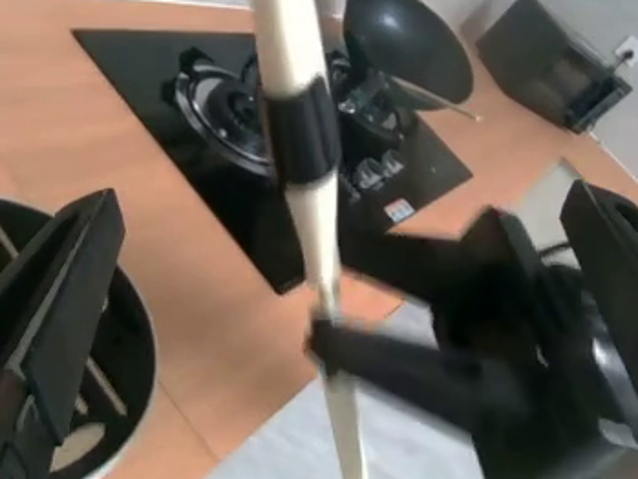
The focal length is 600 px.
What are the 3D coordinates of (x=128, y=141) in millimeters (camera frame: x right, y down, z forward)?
(-211, -108, 647)

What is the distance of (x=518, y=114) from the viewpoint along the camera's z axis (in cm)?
151.9

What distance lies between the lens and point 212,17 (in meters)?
0.951

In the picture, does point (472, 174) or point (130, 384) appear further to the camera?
point (472, 174)

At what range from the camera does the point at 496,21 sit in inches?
64.32

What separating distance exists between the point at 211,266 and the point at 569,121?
139.1cm

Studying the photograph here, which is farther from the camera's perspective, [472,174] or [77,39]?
[472,174]

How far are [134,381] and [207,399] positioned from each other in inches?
10.87

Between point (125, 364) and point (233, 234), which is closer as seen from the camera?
point (125, 364)

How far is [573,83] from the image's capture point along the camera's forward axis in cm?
157.9

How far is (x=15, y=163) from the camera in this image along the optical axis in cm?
52.9

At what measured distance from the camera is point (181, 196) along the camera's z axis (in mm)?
653

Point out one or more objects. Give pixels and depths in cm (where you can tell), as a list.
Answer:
- handle [275,6]
- dark ladle-like utensil [404,31]: 105.7 cm
- black stove [223,103]: 77.6 cm

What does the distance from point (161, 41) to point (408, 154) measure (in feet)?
1.411

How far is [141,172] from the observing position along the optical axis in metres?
0.632

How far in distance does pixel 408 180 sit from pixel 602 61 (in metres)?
0.944

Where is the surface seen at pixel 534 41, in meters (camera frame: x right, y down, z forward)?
(0.559, -0.518, 1.550)

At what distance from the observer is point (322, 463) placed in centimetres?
157.7
